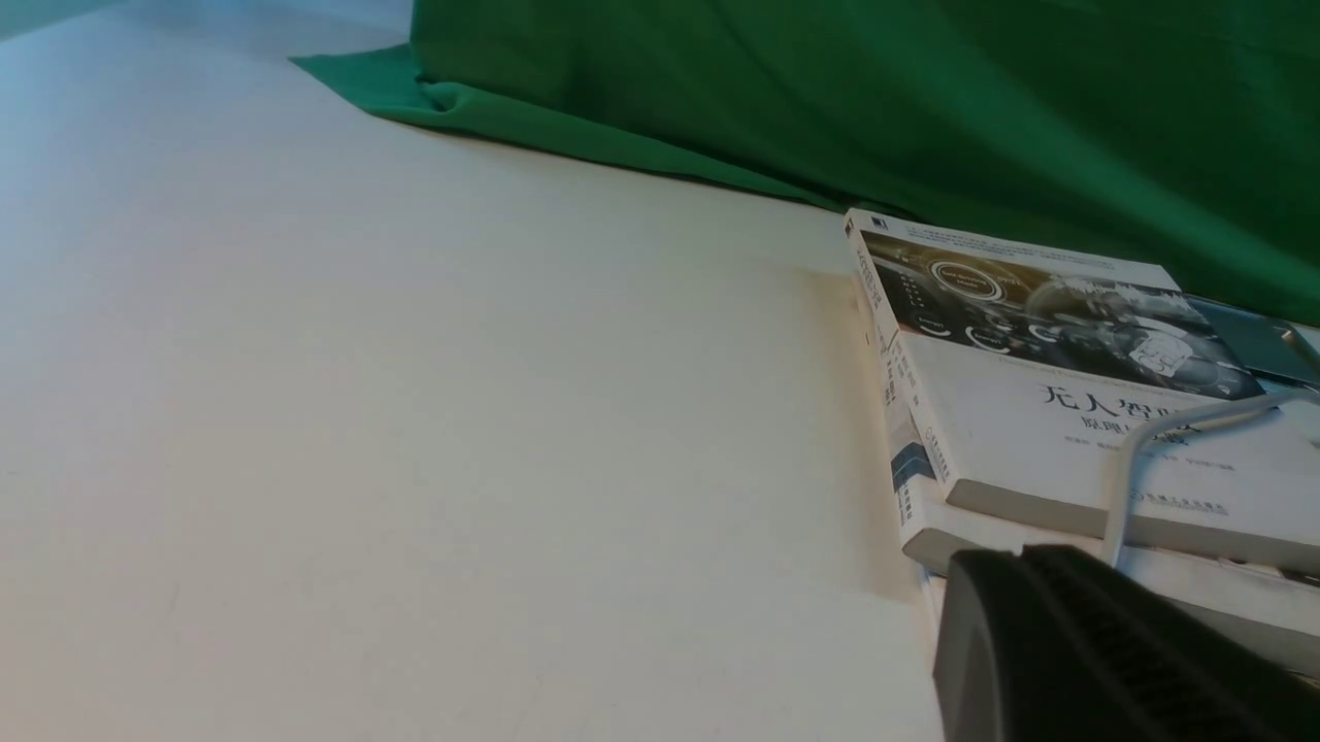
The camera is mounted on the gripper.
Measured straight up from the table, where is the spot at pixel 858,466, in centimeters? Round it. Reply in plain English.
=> Its height is 0 centimetres.
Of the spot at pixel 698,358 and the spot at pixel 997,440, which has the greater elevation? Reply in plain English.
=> The spot at pixel 997,440 is higher.
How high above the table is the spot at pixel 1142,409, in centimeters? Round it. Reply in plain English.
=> It's 3 centimetres up.
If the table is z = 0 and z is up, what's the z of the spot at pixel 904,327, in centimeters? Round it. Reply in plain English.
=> Its height is 4 centimetres.
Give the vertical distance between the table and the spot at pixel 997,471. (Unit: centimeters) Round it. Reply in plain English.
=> Its height is 3 centimetres.
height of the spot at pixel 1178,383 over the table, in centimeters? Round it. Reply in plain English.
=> It's 3 centimetres up.
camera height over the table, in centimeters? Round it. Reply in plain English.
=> It's 21 centimetres up.
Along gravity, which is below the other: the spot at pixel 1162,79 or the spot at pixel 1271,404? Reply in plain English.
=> It's the spot at pixel 1271,404.
